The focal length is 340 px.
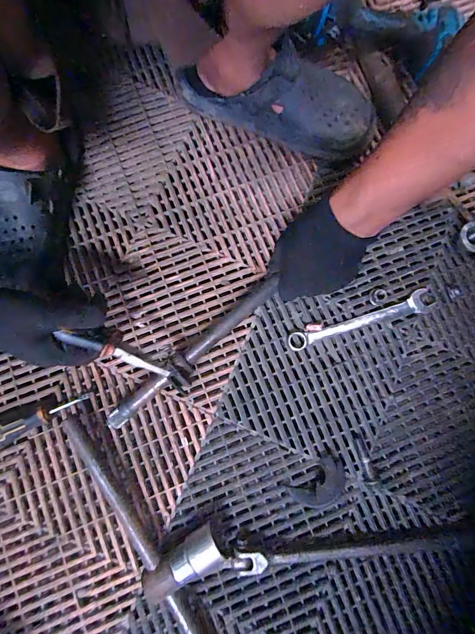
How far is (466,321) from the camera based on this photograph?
45.6cm

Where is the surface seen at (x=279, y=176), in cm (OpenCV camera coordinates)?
(6.2, -20.5, 49.1)

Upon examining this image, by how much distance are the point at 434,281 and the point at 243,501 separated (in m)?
0.388

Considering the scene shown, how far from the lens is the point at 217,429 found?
43.2 centimetres

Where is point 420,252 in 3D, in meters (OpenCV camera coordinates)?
(0.257, -0.090, 0.472)

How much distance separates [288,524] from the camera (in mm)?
415

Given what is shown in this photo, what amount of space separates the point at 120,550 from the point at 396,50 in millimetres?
772

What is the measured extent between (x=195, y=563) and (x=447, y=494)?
1.058ft

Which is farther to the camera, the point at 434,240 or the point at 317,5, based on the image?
the point at 434,240

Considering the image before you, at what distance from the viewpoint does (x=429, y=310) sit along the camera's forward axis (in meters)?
0.457

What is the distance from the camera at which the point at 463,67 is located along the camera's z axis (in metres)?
0.190

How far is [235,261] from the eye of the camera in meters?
0.472

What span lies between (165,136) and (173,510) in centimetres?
51.7

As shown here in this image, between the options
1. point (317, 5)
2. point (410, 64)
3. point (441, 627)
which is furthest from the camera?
point (410, 64)

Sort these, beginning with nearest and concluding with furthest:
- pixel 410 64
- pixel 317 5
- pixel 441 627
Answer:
pixel 317 5
pixel 441 627
pixel 410 64

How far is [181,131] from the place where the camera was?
503 mm

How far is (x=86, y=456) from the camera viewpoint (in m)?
0.393

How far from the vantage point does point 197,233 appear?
0.476 m

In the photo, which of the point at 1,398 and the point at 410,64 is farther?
the point at 410,64

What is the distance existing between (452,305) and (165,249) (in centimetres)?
40.4

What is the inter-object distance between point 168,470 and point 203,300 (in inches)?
8.74

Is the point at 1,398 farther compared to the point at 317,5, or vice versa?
the point at 1,398

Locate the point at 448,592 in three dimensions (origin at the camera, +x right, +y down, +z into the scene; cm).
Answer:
(25.2, 32.9, 40.2)
